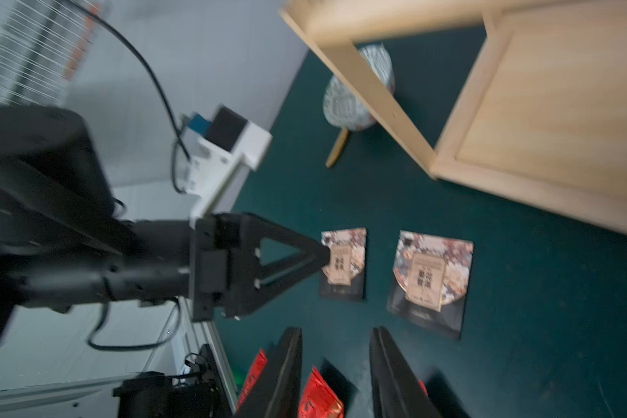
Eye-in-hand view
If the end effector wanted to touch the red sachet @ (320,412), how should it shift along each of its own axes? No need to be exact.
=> 0.01m left, 0.25m down and 0.09m forward.
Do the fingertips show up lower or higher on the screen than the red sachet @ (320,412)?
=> Higher.
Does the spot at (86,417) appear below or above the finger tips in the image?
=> Below.
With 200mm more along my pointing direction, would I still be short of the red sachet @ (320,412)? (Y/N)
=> N.
